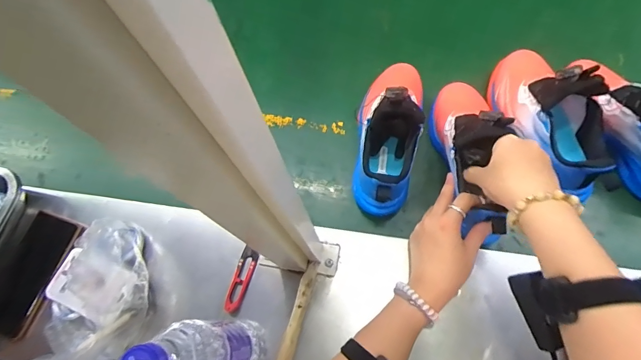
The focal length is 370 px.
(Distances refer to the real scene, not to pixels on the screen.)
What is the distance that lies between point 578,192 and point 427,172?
0.620ft

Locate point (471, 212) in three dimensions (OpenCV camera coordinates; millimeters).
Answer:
(175, 38, 431)

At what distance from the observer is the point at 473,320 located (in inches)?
17.88

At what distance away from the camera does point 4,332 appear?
571 millimetres

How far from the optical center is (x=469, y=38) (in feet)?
2.056

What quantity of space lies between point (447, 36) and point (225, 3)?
15.53 inches

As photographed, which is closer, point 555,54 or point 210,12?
point 210,12

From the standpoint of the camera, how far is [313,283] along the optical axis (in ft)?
1.569

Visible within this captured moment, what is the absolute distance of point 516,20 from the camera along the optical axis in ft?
2.068

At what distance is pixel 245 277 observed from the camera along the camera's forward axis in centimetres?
49.2

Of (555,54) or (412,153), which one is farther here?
(555,54)

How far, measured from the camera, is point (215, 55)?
0.419 feet

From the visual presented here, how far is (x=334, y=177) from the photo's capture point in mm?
557

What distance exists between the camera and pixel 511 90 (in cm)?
53.0

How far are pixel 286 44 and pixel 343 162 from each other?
0.265 m

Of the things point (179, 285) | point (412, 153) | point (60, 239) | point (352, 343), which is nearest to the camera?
point (352, 343)

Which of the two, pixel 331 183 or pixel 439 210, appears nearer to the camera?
pixel 439 210

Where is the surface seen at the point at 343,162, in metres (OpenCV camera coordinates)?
(0.035, -0.027, 0.563)

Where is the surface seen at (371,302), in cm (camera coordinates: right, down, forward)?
(6.7, 16.2, 49.1)

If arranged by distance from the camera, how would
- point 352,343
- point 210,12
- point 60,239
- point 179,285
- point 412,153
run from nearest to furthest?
point 210,12, point 352,343, point 412,153, point 179,285, point 60,239

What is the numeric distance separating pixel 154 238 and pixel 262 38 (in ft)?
1.266

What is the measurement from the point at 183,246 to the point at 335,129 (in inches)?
11.37

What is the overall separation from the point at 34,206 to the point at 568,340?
713 millimetres
